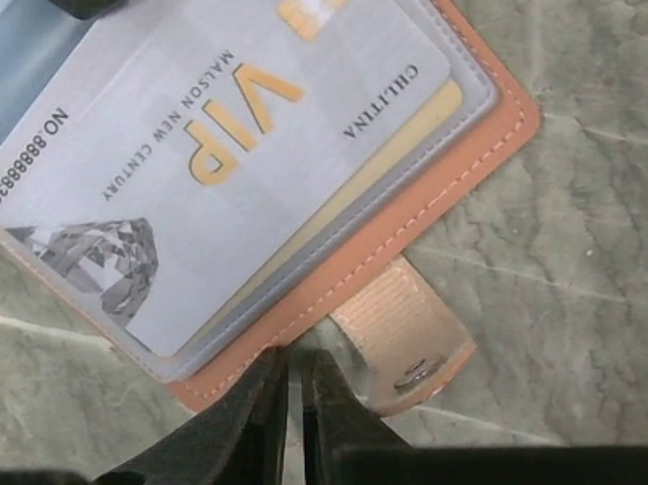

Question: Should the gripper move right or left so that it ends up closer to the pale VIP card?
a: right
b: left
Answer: b

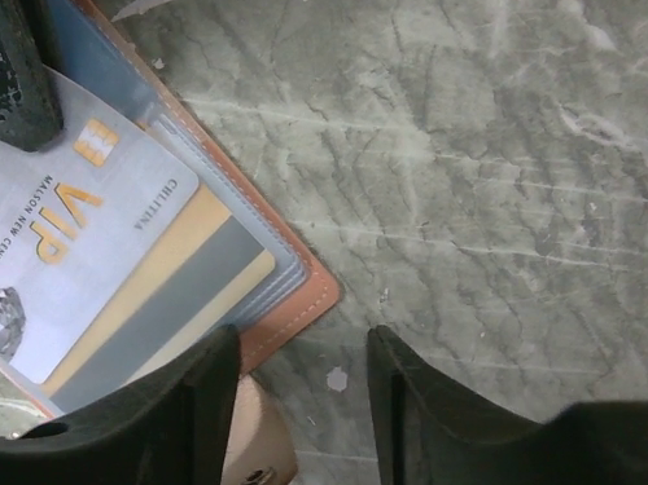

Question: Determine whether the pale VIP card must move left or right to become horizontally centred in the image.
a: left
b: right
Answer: b

